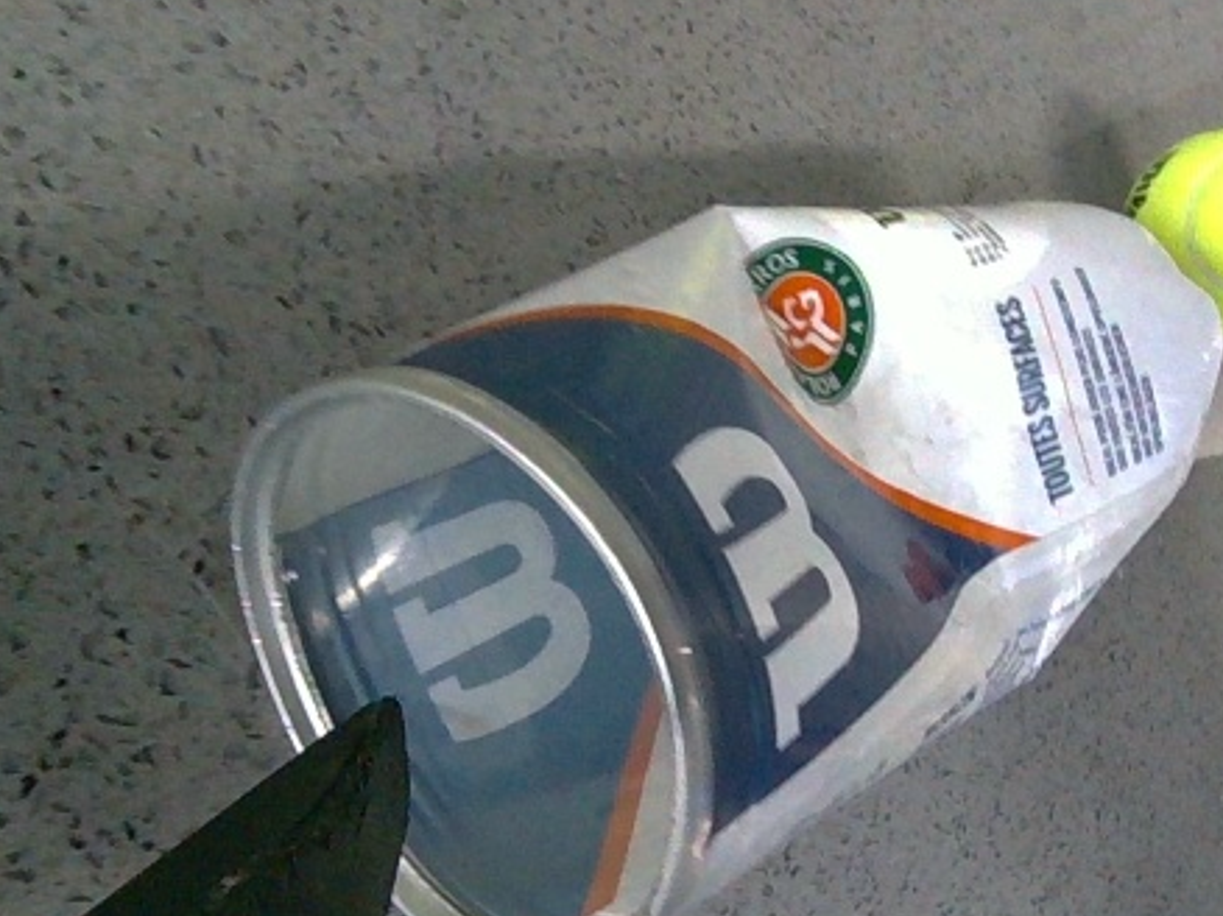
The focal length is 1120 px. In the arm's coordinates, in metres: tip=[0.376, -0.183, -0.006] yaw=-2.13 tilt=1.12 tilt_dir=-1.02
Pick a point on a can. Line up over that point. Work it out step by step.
Can: pixel (674, 543)
Spot straight below the gripper: (693, 778)
Gap right in the image ≈ -0.005 m
Gap up in the image ≈ 0.024 m
Image right, in the arm's axes = (cos(yaw), sin(yaw)) = (cos(-2.13), sin(-2.13)) = (-0.531, -0.848)
Image up, in the arm's axes = (-sin(yaw), cos(yaw)) = (0.848, -0.531)
Move = gap right × image right + gap up × image up = -0.005 × (-0.531, -0.848) + 0.024 × (0.848, -0.531) = (0.023, -0.009) m
New position = tip + move = (0.376, -0.183) + (0.023, -0.009) = (0.399, -0.192) m
Length of the move = √(0.023² + (-0.009)²) = 0.025 m
Lined up already (within 0.02 m)? 0.025 ≥ 0.02, so no
